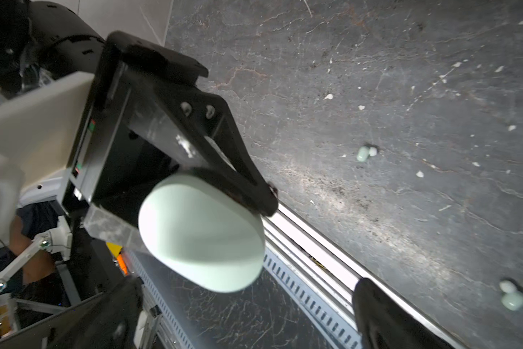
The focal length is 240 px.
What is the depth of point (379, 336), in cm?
7.8
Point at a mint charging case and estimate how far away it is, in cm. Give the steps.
Location: (202, 232)
Opposite edges: (145, 199), (261, 270)
Size in the image = sqrt((261 - 145)**2 + (270 - 199)**2) = 136 px
Real size ~ 5.9 cm
Depth = focal length * real size / size in the image = 240 * 5.9 / 136 = 10.4 cm
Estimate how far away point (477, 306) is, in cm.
28.9
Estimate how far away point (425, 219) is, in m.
0.316
